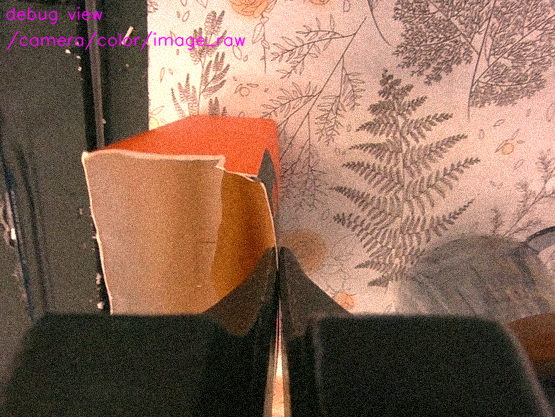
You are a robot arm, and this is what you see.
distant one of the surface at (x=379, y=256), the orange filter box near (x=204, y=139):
surface at (x=379, y=256)
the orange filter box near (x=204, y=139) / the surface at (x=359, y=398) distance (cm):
14.5
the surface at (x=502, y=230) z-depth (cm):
24.7
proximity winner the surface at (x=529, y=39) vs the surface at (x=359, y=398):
surface at (x=359, y=398)
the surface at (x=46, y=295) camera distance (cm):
27.9
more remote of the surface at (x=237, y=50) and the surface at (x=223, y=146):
surface at (x=237, y=50)
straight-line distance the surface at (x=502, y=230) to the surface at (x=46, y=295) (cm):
36.3
